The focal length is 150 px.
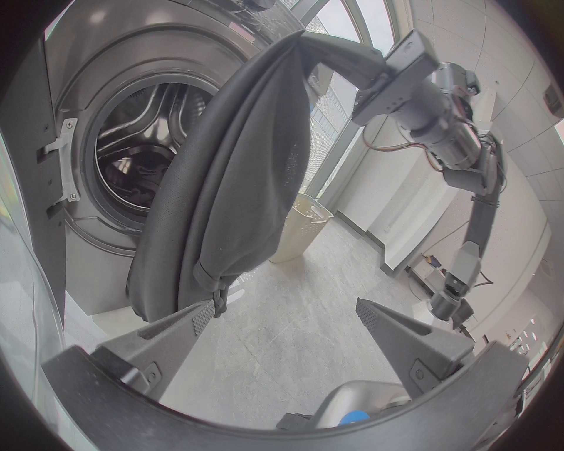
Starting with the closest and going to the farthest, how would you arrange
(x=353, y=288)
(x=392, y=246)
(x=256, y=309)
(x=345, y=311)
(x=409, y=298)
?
(x=256, y=309), (x=345, y=311), (x=353, y=288), (x=409, y=298), (x=392, y=246)

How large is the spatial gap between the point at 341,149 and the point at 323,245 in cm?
124.8

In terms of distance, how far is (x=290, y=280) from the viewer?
84.9 cm

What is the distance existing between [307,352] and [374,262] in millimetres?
1514

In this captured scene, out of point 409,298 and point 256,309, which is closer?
point 256,309

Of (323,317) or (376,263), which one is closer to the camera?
(323,317)

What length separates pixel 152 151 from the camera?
1.177 ft

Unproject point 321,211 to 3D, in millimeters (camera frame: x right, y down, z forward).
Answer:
(269, -86, 1002)

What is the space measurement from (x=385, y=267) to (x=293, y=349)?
1.557m

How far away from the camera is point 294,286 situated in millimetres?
820

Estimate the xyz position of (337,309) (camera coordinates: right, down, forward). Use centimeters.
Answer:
(32.9, 50.0, 80.0)

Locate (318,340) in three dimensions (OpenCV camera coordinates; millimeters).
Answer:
(167, 525, 582)

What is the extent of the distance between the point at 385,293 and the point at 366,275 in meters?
0.254

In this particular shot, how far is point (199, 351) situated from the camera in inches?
14.13

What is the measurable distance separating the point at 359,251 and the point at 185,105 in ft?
6.445

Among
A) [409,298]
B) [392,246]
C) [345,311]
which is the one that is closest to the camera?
[345,311]

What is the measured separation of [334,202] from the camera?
85.24 inches

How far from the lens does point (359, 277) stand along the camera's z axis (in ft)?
3.975

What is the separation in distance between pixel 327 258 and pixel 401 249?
98.8 cm

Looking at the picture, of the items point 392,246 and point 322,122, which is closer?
point 322,122

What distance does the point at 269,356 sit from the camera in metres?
0.447

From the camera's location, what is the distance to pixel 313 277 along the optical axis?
95.6 centimetres

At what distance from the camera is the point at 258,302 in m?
0.632
